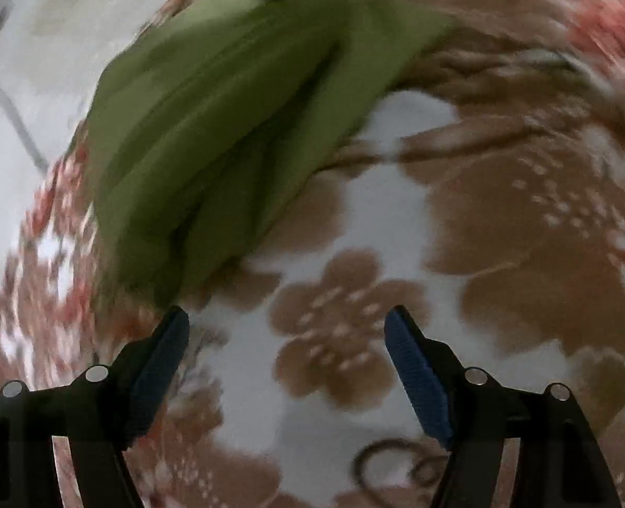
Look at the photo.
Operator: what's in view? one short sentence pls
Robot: A piece of cloth on floral-patterned fabric, a thin dark curled cord-like thing, and two gripper fingers.
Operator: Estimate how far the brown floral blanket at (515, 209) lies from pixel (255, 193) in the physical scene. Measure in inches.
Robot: The actual distance between pixel (255, 193) and the brown floral blanket at (515, 209) is close to 6.5 in.
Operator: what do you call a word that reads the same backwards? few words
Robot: It's called a palindrome
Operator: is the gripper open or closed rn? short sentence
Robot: The gripper is open.
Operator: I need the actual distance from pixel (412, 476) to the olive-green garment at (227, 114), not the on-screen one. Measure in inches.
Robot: As the crow flies, pixel (412, 476) to the olive-green garment at (227, 114) is 9.1 in.
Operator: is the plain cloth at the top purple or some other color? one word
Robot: Green
